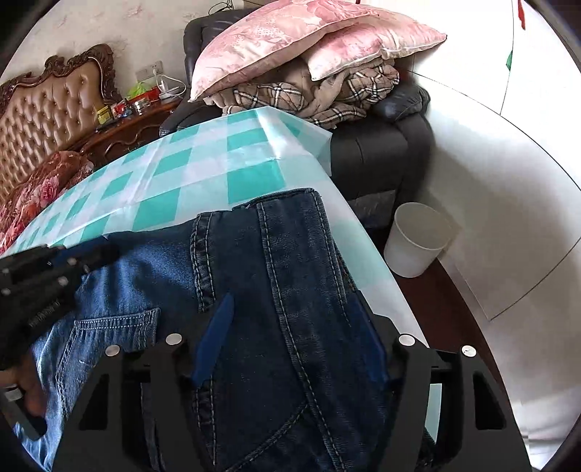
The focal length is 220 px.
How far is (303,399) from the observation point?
3.21 inches

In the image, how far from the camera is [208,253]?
0.120m

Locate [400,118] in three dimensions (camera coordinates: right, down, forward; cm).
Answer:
(36.3, -41.2, 60.8)

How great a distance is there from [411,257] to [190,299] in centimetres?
78.1

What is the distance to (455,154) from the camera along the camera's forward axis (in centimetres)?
59.0

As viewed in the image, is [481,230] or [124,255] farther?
[481,230]

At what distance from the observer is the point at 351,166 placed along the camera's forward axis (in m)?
0.605

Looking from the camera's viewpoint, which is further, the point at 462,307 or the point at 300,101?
the point at 462,307

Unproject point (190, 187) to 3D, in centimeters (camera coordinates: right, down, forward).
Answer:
(-11.4, -5.9, 22.7)

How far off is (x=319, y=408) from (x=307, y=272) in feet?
0.227

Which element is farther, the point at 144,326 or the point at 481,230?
the point at 481,230

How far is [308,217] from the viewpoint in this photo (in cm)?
13.1

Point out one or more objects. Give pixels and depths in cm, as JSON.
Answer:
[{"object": "pants", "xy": [276, 291], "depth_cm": 11.1}, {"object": "worktop", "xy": [254, 156], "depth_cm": 25.3}]

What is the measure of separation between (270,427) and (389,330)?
68 mm

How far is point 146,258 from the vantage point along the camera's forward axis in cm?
12.8

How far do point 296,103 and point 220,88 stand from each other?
214 millimetres

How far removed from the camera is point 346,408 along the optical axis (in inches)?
3.02

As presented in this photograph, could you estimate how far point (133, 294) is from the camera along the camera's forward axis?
11.9cm
